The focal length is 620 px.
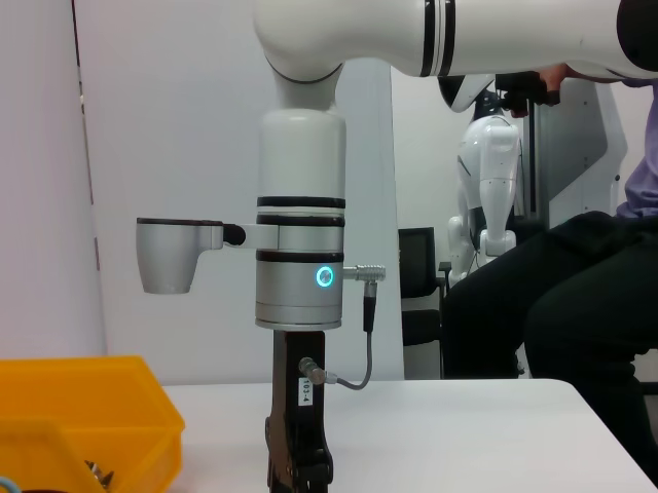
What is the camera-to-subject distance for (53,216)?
0.740 meters

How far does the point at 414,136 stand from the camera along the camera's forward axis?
2.559 m

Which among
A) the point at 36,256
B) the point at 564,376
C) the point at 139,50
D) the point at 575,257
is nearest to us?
the point at 36,256

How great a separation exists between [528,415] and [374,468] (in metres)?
0.197

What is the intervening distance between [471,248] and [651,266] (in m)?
1.235

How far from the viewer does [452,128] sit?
2.533 meters

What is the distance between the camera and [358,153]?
2.531 feet

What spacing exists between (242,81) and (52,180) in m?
0.255

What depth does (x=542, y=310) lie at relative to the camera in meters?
1.050

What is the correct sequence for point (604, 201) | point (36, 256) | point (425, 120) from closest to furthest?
point (36, 256), point (604, 201), point (425, 120)

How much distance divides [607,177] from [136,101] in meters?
1.417

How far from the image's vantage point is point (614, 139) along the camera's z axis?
5.744 ft

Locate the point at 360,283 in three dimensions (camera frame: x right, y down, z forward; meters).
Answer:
(0.049, 0.044, 0.789)

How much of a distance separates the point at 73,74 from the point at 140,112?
0.309ft

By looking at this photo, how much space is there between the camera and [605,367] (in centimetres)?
99.5

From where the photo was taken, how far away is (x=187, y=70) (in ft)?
2.597

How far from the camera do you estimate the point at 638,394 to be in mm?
1009

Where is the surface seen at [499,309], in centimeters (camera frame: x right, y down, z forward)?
(33.9, 11.6, 120.2)

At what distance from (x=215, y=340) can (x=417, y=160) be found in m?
1.890

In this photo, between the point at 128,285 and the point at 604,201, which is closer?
the point at 128,285

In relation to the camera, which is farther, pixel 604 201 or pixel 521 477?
pixel 604 201

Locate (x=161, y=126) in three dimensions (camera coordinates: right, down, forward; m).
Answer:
(-0.205, -0.157, 0.804)

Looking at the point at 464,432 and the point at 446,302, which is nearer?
the point at 464,432
